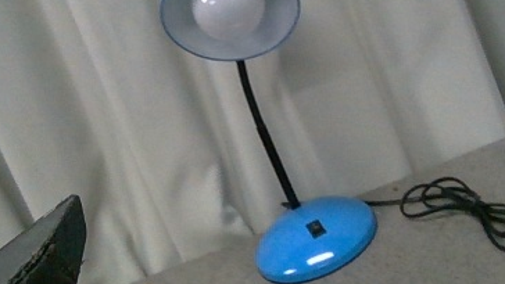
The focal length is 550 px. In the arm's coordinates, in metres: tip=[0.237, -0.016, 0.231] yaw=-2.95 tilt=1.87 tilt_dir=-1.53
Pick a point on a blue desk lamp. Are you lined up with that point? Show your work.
Blue desk lamp: at (230, 2)
Where the gripper would land if lowered straight down: below the picture
Offset right in the picture: about -0.014 m
Offset up in the picture: about 0.349 m
Picture right, in the arm's axes = (cos(yaw), sin(yaw)) = (cos(-2.95), sin(-2.95)) = (-0.982, -0.190)
Picture up, in the arm's axes = (-sin(yaw), cos(yaw)) = (0.190, -0.982)
Move = offset right * picture right + offset up * picture up = -0.014 * (-0.982, -0.190) + 0.349 * (0.190, -0.982) = (0.080, -0.340) m
Target = tip + move = (0.237, -0.016) + (0.080, -0.340) = (0.317, -0.356) m
Length of the move = sqrt(0.080^2 + (-0.340)^2) = 0.349 m
Lined up (within 0.02 m)? 0.349 >= 0.02, so no
